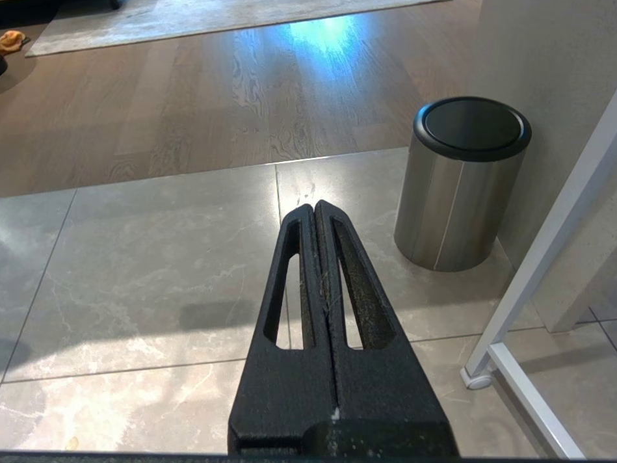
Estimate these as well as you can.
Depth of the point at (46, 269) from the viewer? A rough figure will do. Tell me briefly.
Depth: 961 millimeters.
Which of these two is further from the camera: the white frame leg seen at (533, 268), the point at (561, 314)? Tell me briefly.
Farther: the point at (561, 314)
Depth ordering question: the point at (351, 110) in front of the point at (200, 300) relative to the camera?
no
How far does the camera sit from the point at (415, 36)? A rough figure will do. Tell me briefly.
1650 millimeters or so.
